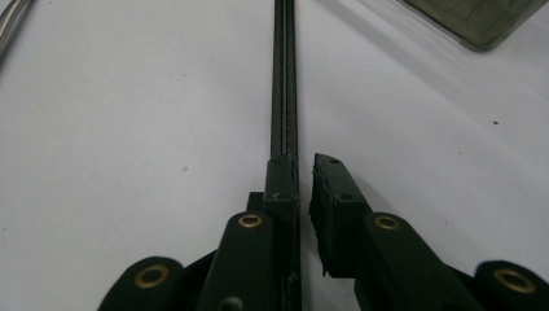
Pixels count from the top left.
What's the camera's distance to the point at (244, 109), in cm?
Around 12.6 cm.
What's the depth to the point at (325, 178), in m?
The depth is 0.082 m.
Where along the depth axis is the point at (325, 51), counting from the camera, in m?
Somewhere near 0.136 m.
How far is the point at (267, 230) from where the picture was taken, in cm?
Estimated at 6.6 cm.
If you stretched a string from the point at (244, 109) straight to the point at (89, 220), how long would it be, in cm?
That's roughly 7.8 cm.
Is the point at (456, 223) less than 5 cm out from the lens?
No
